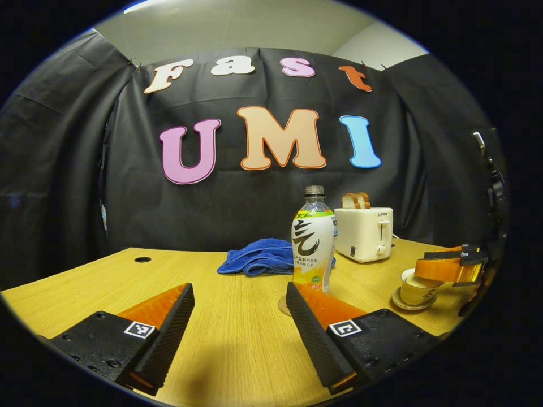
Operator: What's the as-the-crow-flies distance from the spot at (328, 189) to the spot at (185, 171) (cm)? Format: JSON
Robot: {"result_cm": 67.1}
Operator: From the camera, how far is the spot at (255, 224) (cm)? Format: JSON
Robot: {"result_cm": 78.2}
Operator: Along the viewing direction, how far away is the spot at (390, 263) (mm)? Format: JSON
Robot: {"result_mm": 438}
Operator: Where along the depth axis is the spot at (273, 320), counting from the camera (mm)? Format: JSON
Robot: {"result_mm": 227}
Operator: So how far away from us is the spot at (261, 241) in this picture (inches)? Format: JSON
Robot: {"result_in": 20.4}
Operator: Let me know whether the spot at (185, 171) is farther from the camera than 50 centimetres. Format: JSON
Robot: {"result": true}
